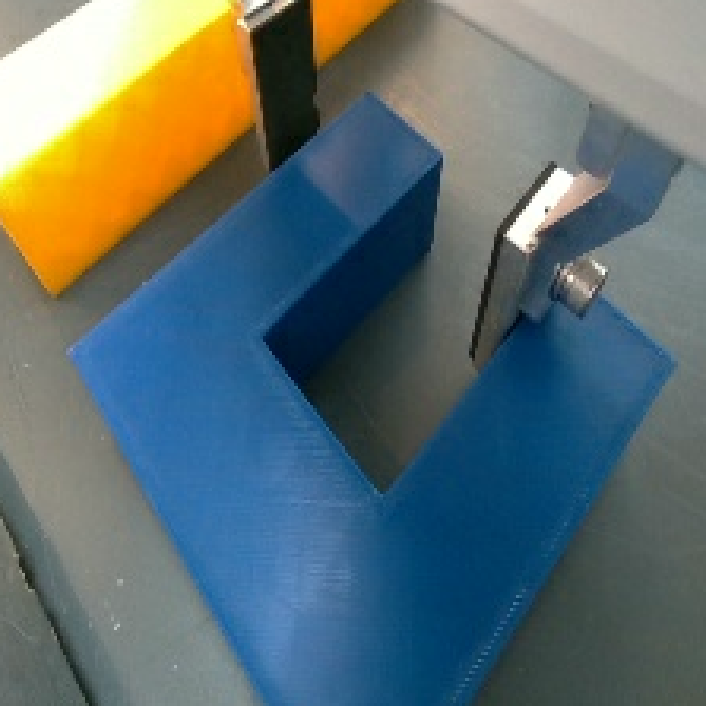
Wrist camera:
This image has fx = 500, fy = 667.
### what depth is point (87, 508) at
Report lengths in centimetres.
13.2 centimetres

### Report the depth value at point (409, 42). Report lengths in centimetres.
20.5 centimetres

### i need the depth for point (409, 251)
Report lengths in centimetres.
15.4 centimetres

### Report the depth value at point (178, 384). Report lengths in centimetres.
12.3 centimetres

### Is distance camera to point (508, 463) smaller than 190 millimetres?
yes

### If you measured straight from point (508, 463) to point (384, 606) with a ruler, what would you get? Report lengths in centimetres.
3.7 centimetres

